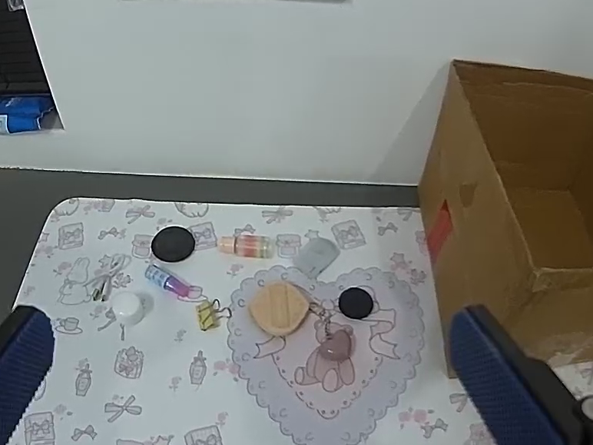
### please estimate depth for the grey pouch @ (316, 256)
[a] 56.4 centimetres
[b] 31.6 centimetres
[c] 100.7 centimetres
a

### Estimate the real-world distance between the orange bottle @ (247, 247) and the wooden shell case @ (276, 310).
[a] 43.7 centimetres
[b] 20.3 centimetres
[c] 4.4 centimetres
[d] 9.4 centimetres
d

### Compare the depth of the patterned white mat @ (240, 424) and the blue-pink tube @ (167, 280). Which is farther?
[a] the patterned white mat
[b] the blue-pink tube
b

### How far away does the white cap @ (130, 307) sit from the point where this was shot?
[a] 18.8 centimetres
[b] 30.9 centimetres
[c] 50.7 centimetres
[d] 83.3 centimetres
c

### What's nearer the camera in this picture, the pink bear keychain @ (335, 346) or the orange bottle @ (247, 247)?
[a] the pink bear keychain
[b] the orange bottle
a

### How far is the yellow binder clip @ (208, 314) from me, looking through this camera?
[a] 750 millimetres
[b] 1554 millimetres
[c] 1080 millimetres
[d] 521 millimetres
d

